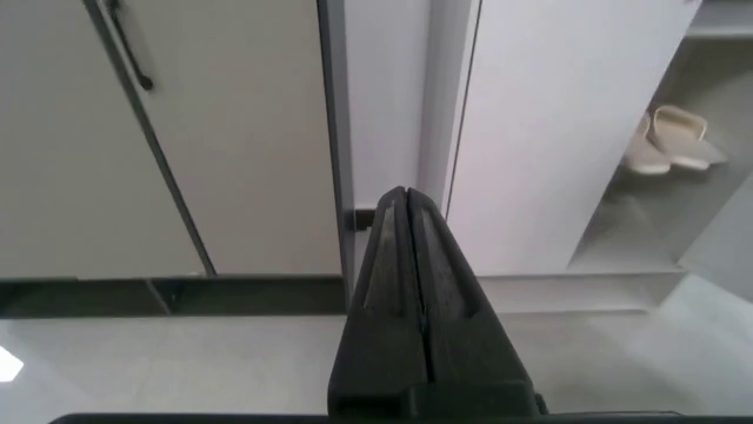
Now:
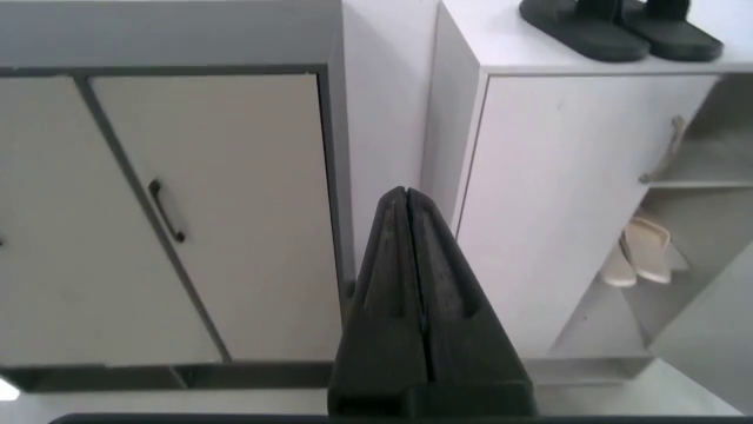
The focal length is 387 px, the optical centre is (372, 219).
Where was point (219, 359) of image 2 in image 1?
[202, 272]
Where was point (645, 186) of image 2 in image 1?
[686, 10]
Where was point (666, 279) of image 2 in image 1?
[706, 165]
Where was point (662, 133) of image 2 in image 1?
out of view
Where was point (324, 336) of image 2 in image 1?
[317, 238]
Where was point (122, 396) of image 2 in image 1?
[100, 324]
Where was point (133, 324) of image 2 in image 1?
[104, 219]
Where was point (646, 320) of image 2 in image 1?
[676, 233]
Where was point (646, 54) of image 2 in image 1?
out of view
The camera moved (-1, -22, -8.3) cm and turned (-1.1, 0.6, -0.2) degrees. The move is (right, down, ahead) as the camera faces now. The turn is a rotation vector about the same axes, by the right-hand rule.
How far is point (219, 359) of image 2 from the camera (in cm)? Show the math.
In image 1: (202, 272)
Lens distortion: small
Without the rotation = (202, 272) rotated by (1.1, -0.6, 0.2) degrees = (197, 264)
Disparity in y = 264 − 359 = -95 px
Pixels from centre = 264 − 219 = 45 px
Depth = (focal length × move down − pixels from centre × move ahead) / disparity = (387 × (-22) − 45 × (-8.3)) / (-95) = (-8514 − (-373.5)) / (-95) = -8140.5 / (-95) = 85.7 cm
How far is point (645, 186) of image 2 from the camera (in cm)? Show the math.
In image 1: (686, 10)
Lens distortion: too large to triangulate
Depth ≈ 55.3 cm
